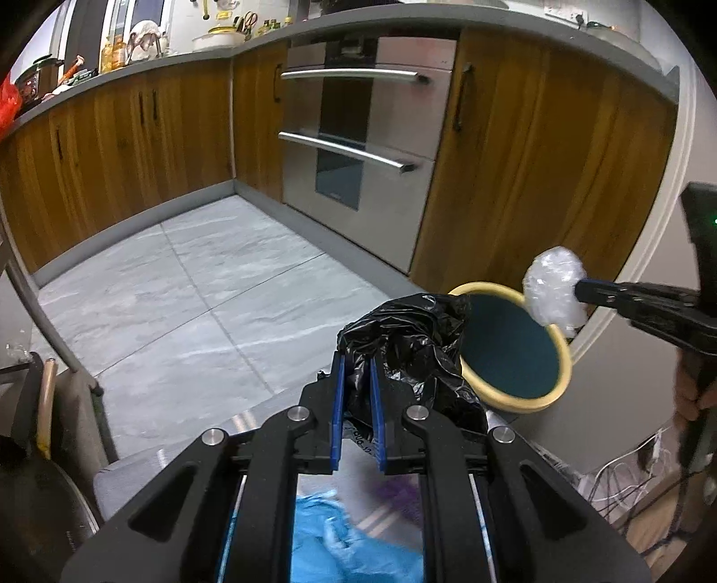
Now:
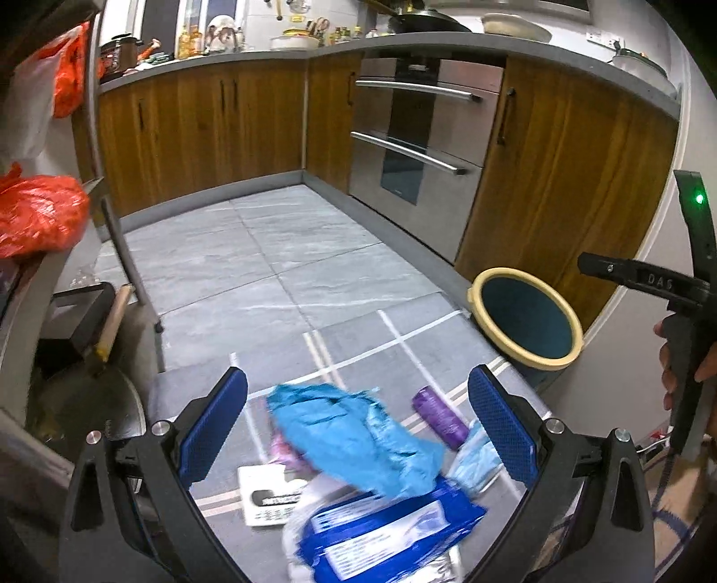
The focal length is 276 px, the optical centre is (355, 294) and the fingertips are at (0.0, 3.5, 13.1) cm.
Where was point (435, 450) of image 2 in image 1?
[416, 565]
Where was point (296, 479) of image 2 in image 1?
out of view
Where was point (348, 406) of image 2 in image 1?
[302, 533]
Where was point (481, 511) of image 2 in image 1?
out of view
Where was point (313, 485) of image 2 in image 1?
out of view
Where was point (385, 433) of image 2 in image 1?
[352, 555]
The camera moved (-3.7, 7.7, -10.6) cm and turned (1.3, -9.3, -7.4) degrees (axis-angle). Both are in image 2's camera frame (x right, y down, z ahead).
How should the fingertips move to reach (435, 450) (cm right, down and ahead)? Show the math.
In image 1: (416, 565)
Lens distortion: too large to triangulate
Depth by eye: about 23.7 cm
Right of the camera: about 8.0 cm
Down from the camera: about 15.8 cm
From the fingertips = (right, down, depth) - fingertips = (8.0, 15.8, 23.7) - (0.0, 3.5, 13.1) = (8.0, 12.3, 10.6) cm
Would the fingertips close on that exact spot? no
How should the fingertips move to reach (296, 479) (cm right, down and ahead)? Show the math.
In image 1: out of view, so can't triangulate
Depth by eye: about 23.7 cm
Right of the camera: about -6.2 cm
Down from the camera: about 19.5 cm
From the fingertips = (right, down, depth) - fingertips = (-6.2, 19.5, 23.7) - (0.0, 3.5, 13.1) = (-6.2, 16.0, 10.6) cm
Would the fingertips close on that exact spot? no
